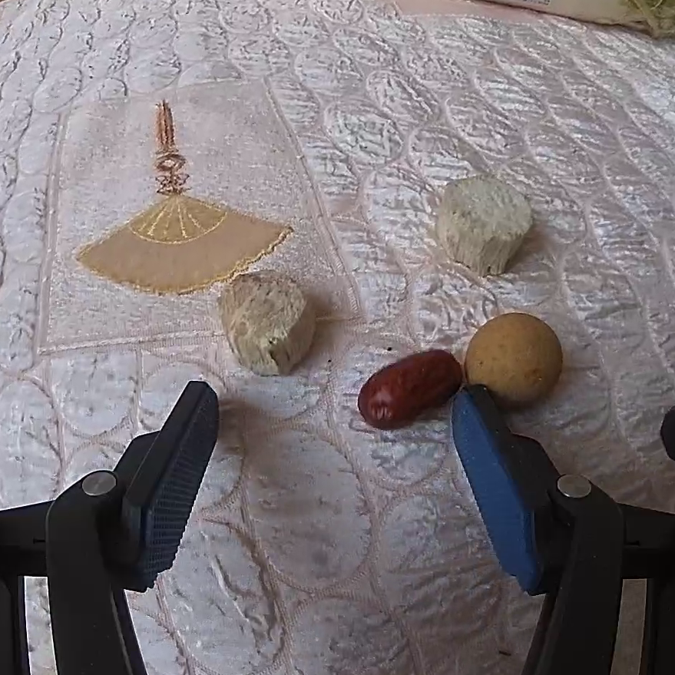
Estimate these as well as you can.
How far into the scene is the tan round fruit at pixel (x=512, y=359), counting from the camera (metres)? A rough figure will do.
0.12 metres
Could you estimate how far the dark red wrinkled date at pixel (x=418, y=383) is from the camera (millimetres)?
121 millimetres
